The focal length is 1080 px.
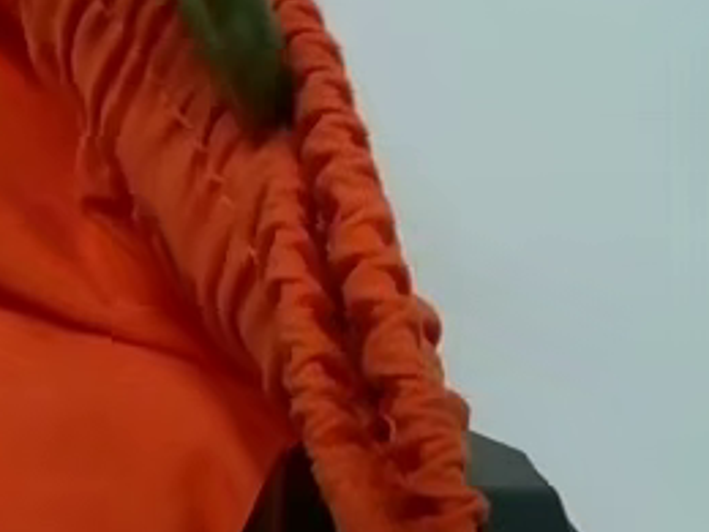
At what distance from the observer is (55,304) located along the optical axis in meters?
0.116

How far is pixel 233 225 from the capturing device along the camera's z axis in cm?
8.7

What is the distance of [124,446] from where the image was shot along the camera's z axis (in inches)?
4.28

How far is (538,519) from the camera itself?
0.069 meters

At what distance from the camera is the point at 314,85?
7.7cm

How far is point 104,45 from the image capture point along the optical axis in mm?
110

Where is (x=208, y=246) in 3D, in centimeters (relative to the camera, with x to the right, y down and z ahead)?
(-1.3, -0.2, 9.3)

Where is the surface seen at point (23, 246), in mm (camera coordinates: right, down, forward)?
(-37, -2, 119)

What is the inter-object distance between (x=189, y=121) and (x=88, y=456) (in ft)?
0.123

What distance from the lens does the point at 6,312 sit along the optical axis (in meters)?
0.119

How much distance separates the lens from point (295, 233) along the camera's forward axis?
2.89 inches

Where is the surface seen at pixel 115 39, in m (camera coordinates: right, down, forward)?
(-0.024, -0.023, 0.108)

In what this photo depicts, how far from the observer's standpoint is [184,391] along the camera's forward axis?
0.112 metres
